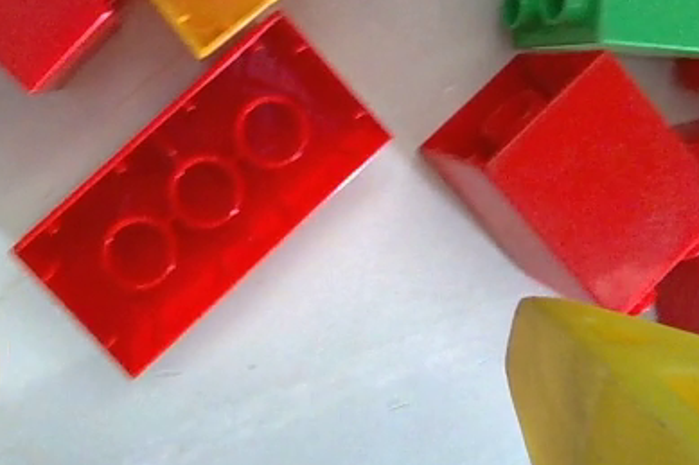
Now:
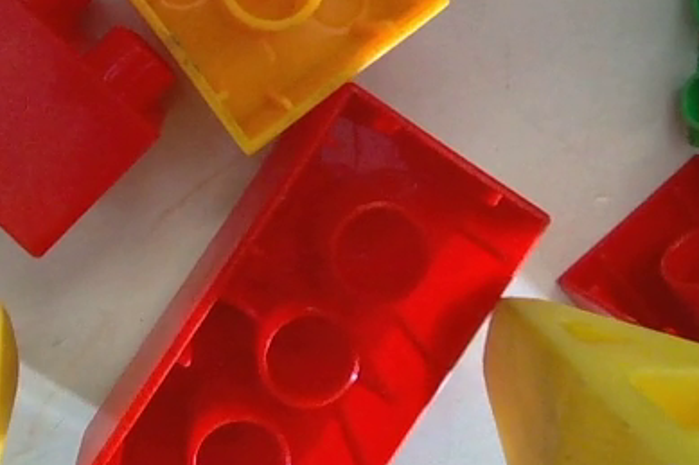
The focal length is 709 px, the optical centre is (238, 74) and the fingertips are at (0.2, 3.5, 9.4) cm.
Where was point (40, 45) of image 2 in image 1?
out of view
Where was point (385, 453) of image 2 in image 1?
[247, 266]
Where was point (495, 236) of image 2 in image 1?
[358, 119]
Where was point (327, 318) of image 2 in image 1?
[225, 168]
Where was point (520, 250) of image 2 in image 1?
[377, 128]
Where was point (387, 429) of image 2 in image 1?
[252, 251]
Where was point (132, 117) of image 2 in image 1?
[97, 5]
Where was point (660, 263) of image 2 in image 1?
[483, 123]
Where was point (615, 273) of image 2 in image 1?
[458, 137]
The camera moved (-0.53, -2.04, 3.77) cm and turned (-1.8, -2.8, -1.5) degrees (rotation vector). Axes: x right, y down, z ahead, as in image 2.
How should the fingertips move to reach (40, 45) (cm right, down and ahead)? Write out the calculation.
In image 1: out of view, so can't triangulate
Depth by eye ≈ 7.5 cm
Right of the camera = (x - centre x) · depth / focal length = (40 - 238) · 7.5 / 709 = -2.1 cm
Down from the camera = (y - centre y) · depth / focal length = (45 - 74) · 7.5 / 709 = -0.3 cm
Offset = (right, down, depth) - fingertips = (-2.1, -0.3, 7.5) - (0.2, 3.5, 9.4) = (-2.3, -3.8, -1.9) cm
Between the fingers? no
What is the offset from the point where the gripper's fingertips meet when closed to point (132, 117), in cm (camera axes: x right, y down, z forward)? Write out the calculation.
In image 1: (97, 5)
Lens distortion: small
Corrected for the turn = (97, 5) rotated by (1.8, 2.8, 1.5) degrees = (134, -20)
Parallax in y = -20 - 117 = -137 px
Pixels from centre = -20 - 74 = -94 px
Depth = (focal length · move down - pixels from centre · move ahead) / parallax = (709 · (-2.04) - (-94) · 3.77) / (-137) = (-1446.36 - (-354.38)) / (-137) = -1091.98 / (-137) = 8.0 cm
Right of the camera = (x - centre x) · depth / focal length = (132 - 238) · 8.0 / 709 = -1.2 cm
Down from the camera = (y - centre y) · depth / focal length = (117 - 74) · 8.0 / 709 = 0.5 cm
Offset = (right, down, depth) - fingertips = (-1.2, 0.5, 8.0) - (0.2, 3.5, 9.4) = (-1.4, -3.0, -1.4) cm
Between the fingers? no
